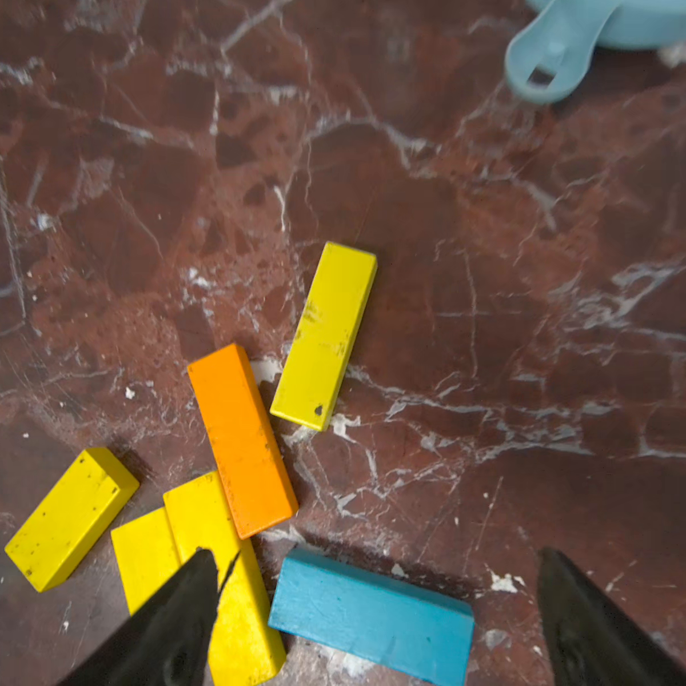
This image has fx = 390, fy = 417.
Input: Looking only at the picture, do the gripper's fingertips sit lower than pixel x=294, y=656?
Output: No.
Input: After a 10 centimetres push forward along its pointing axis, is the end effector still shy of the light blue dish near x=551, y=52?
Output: Yes.
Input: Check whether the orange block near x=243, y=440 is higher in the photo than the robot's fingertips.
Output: Yes.
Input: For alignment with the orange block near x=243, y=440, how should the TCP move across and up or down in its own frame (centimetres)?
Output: Aligning the claw with the orange block near x=243, y=440 in gripper coordinates takes 6.7 centimetres left and 3.9 centimetres down.
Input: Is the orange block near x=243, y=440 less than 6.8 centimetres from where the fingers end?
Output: No.
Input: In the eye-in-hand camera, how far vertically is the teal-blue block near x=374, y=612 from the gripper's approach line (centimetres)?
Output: Approximately 9.1 centimetres down.
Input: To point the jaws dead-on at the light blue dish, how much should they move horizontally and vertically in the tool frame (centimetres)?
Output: 8.5 centimetres right and 12.2 centimetres up, then it's aligned.
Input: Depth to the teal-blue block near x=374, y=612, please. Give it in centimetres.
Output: Close to 17.4 centimetres.
